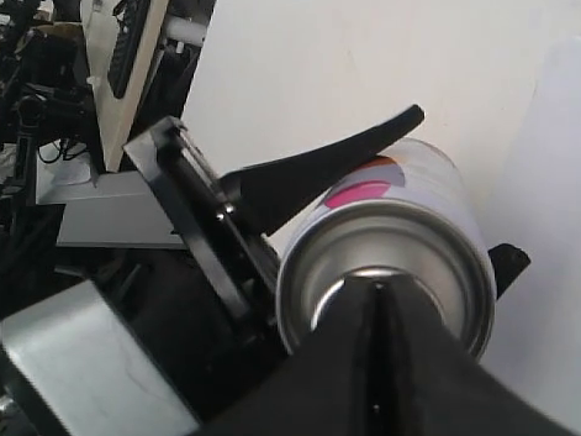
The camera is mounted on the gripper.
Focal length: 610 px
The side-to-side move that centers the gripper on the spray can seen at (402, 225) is 0.006 m to the right.
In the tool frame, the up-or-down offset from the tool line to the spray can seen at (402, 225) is 0.016 m up.
